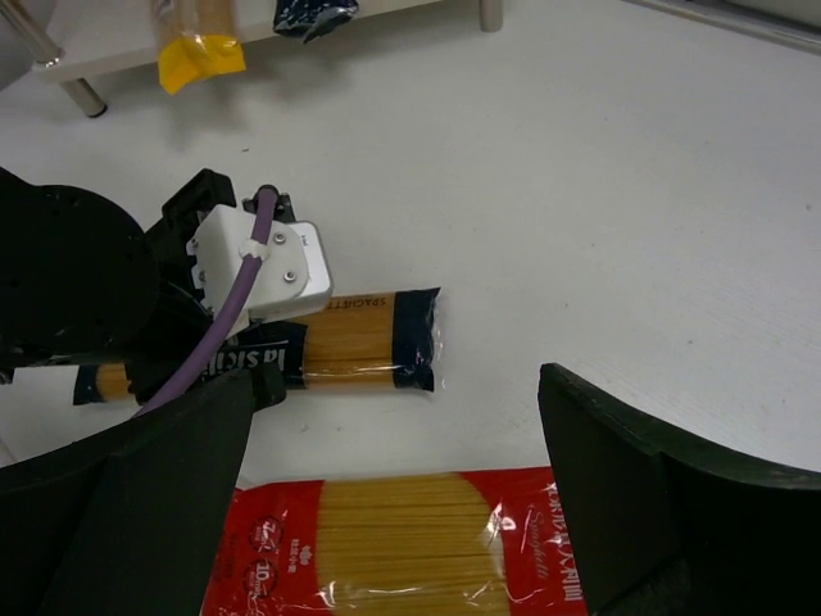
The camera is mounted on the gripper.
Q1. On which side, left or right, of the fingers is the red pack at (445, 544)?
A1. right

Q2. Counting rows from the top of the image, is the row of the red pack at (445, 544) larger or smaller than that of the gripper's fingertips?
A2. larger

